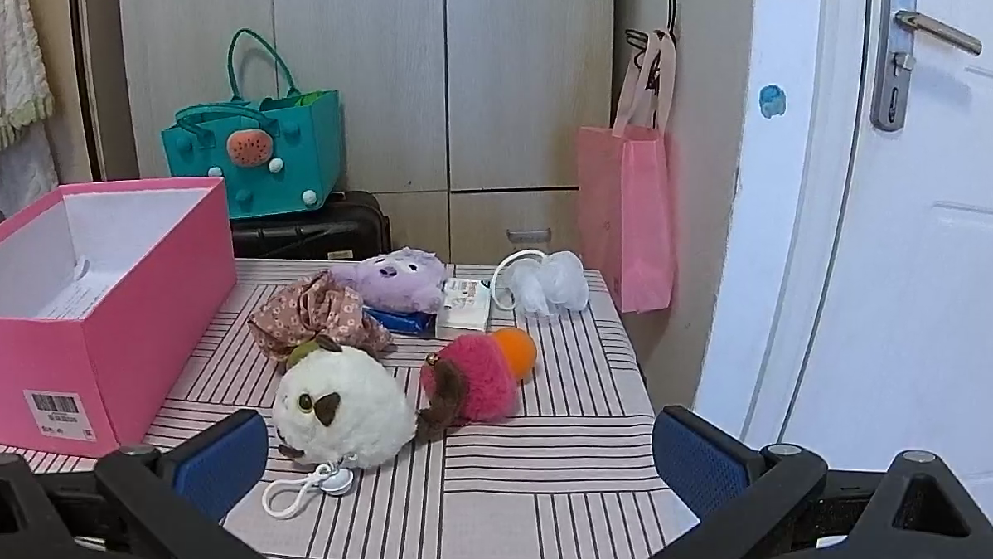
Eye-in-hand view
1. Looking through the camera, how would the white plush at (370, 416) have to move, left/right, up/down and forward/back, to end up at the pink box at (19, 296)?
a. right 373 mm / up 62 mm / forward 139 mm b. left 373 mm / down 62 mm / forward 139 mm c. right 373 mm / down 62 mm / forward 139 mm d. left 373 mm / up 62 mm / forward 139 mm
d
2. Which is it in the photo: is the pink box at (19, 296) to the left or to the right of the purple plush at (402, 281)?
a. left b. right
a
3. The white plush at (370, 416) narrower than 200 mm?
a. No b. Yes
b
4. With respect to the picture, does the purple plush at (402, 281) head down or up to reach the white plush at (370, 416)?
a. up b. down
b
